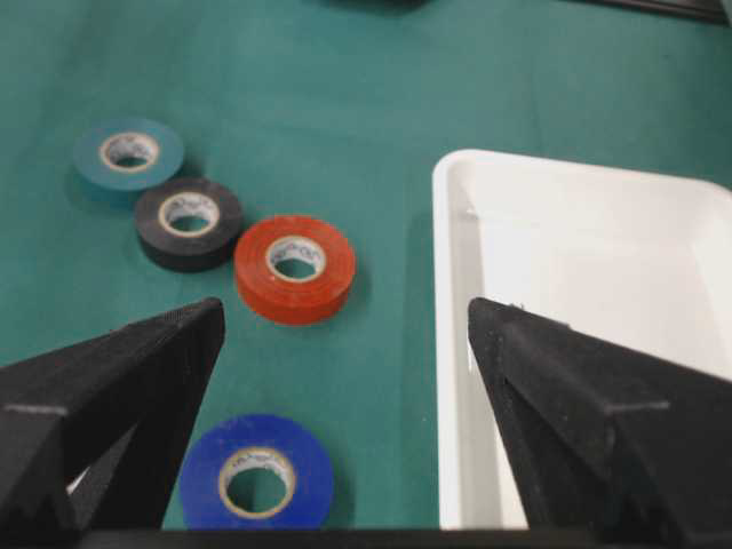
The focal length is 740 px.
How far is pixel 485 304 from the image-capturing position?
144 mm

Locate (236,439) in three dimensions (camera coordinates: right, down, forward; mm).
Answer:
(-63, 78, 370)

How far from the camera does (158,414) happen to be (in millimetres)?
129

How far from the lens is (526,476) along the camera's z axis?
0.122 metres

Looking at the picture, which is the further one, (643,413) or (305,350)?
(305,350)

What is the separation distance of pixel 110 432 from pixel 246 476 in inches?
11.33

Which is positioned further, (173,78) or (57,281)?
(173,78)

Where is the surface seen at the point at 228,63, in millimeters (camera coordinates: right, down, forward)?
(-105, -173, 578)

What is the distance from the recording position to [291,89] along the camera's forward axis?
1.868 feet

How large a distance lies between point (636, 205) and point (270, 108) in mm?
272

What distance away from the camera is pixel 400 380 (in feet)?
1.395

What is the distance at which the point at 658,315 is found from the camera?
48.2cm

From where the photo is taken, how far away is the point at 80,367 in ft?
0.338

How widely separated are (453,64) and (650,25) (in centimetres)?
22.8

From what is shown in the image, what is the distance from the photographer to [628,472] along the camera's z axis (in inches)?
3.29

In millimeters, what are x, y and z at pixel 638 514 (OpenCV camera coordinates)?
(31, 26, 82)

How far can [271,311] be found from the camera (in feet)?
1.414

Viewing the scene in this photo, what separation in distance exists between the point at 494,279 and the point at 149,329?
0.377 metres

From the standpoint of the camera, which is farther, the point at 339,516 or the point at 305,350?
the point at 305,350

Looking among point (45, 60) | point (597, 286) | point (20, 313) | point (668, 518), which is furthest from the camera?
point (45, 60)

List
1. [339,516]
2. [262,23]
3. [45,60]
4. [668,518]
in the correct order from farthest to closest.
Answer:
[262,23]
[45,60]
[339,516]
[668,518]

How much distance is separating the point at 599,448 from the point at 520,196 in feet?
1.404

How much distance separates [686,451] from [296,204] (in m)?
0.431
